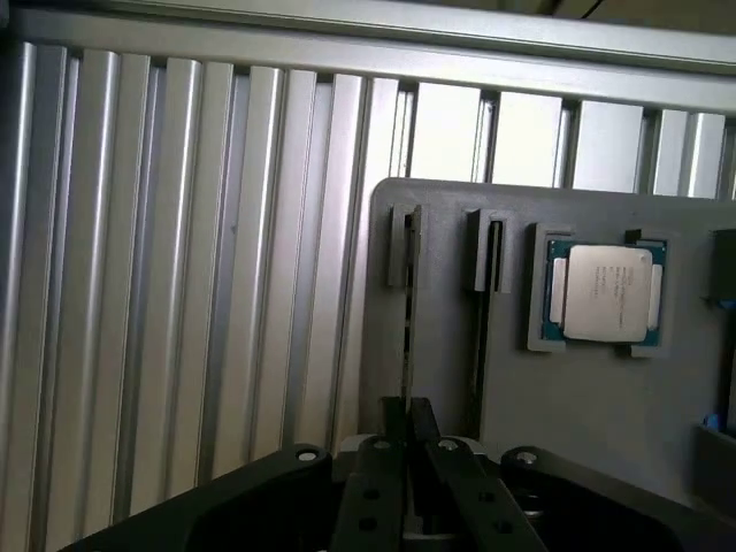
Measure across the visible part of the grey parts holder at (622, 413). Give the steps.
True size ≈ 16.8 cm
Opposite edges: (365, 323), (721, 353)
Size in pixels = √((721 − 365)² + (353 − 323)²) = 357 px
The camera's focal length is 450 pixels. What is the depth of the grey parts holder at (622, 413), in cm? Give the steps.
Distance from the camera = focal length × true size ÷ size in pixels = 450 × 16.8 ÷ 357 = 21.2 cm
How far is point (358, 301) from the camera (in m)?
0.215
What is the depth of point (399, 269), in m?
0.199
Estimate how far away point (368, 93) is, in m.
0.216
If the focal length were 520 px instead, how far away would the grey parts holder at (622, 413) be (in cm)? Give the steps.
Distance from the camera = focal length × true size ÷ size in pixels = 520 × 16.8 ÷ 357 = 24.5 cm
